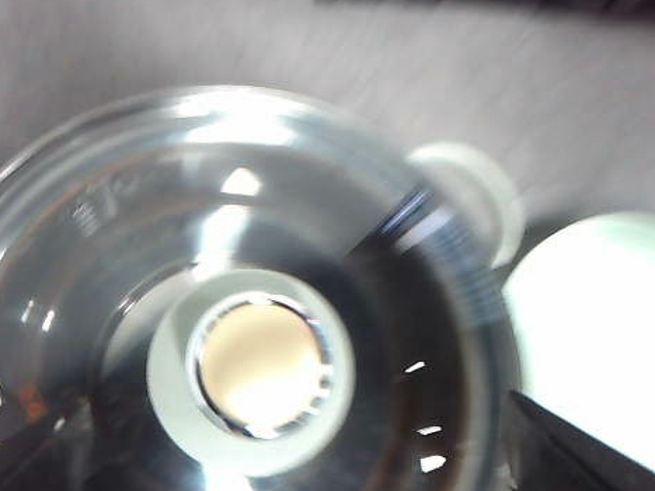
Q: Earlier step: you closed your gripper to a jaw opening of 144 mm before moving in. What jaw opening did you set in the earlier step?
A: 144 mm
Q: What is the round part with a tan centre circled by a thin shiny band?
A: It looks like a knob for lifting the thing it sits on.
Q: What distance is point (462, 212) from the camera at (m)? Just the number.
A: 0.300
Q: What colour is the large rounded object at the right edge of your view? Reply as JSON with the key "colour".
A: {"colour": "white"}
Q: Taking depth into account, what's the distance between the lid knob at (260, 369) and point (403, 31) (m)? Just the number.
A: 0.348
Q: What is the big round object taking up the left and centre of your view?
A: a shiny metal lid
